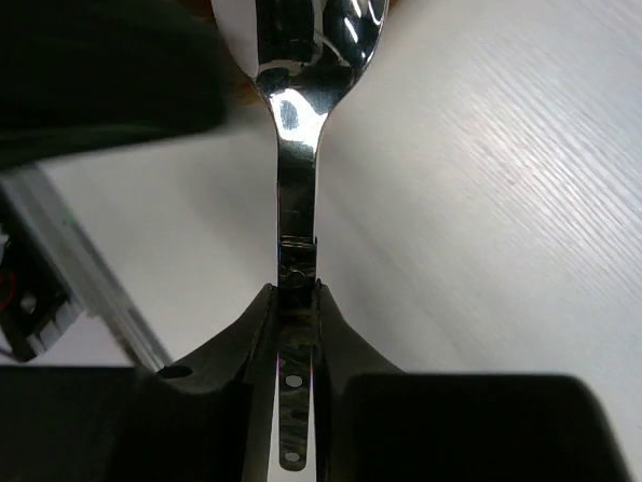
> How far back from the lens is the surface at x=509, y=67 (centimetres)?
26.2
> distance camera the surface at x=460, y=139
In centimetres, please.
27.4
> Who's farther from the camera here, the surface at x=640, y=4 or the surface at x=27, y=330?
surface at x=27, y=330
> Who is nearer to the camera, the surface at x=146, y=469 or the surface at x=80, y=300?
surface at x=146, y=469
